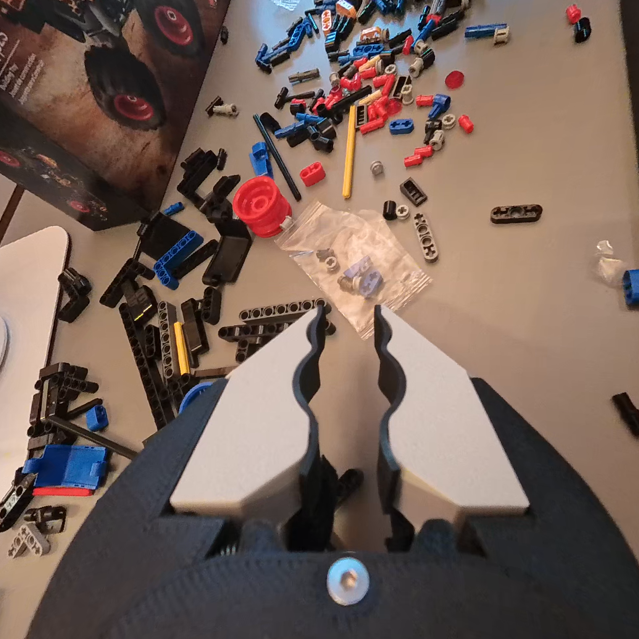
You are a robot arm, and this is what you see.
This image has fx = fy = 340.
[request] distance camera the white board at pixel (28, 287)
[reply] about 31.0 centimetres
[request] Is it the grey table at pixel (537, 357) or the lego box at pixel (57, 74) that's farther from the camera?
[reply] the lego box
[request] what is distance of the black three-hole beam at pixel (515, 213) to the camera
[reply] about 16.6 centimetres
[request] Who's closer to the camera, point (256, 15) or point (206, 334)?
[reply] point (206, 334)
